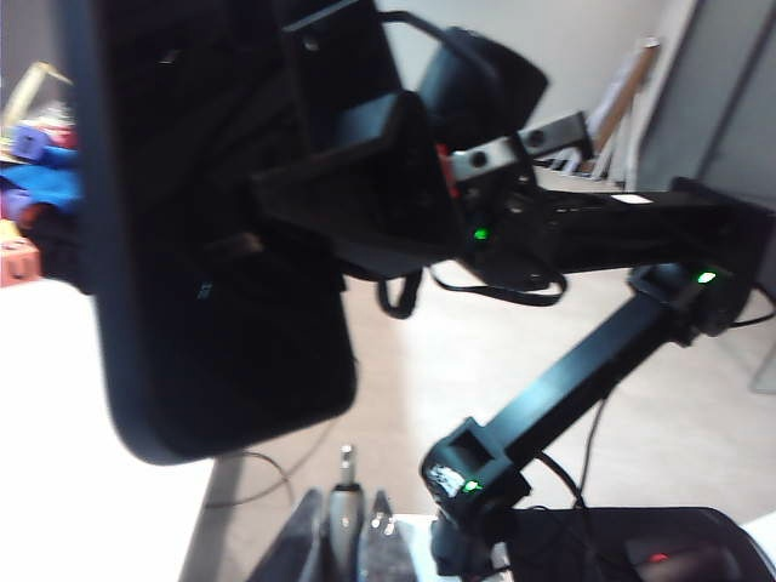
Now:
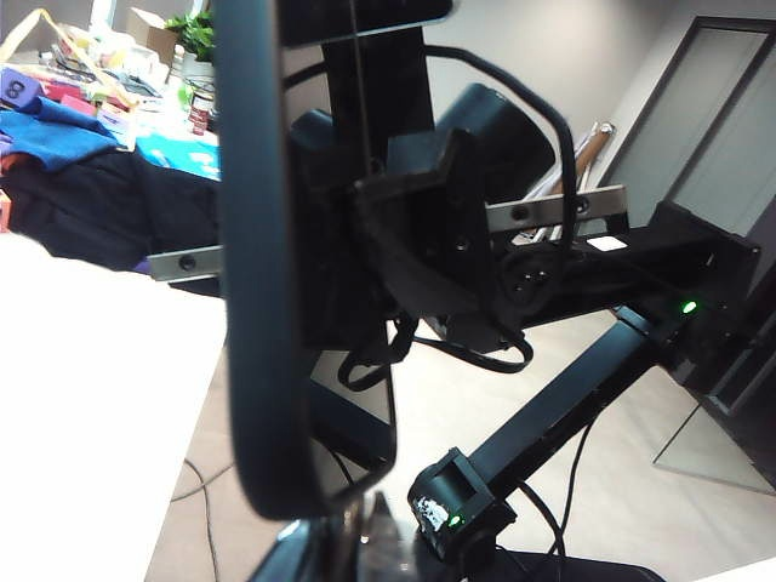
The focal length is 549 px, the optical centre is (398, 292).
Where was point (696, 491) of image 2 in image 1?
out of view
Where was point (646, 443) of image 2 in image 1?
[741, 369]
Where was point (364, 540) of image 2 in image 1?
on the gripper
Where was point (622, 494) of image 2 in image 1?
[718, 426]
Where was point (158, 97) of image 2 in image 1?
hidden
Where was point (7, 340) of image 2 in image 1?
[47, 379]
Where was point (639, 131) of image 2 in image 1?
[685, 39]
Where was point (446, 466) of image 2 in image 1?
[461, 435]
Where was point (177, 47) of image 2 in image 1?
hidden
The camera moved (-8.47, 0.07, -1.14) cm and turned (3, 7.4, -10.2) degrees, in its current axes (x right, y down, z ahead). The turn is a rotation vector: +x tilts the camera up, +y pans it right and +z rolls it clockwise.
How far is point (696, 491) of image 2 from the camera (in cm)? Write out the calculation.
Same point in image 1: out of view, so can't triangulate
Estimated depth ≈ 269.6 cm
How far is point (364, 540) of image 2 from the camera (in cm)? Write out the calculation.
Same point in image 1: it moves with the camera, so can't triangulate
Estimated depth ≈ 8.2 cm
